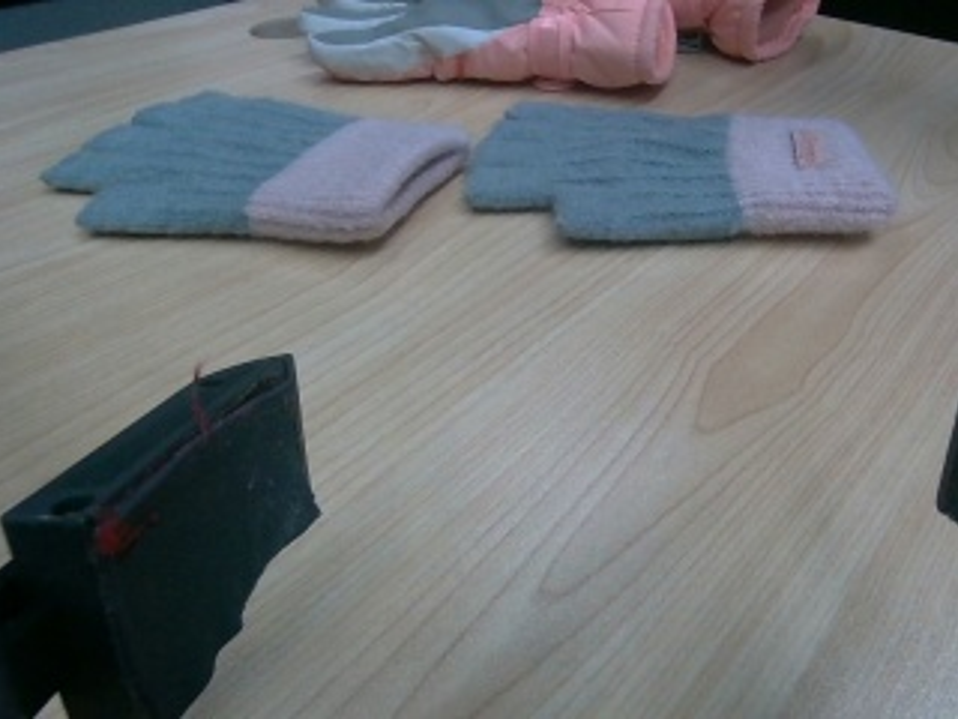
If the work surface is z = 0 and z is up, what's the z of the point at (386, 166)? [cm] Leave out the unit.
1.8
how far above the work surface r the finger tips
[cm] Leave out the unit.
4.3
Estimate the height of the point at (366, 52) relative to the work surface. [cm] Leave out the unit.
1.8
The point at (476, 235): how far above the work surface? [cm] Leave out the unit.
0.0
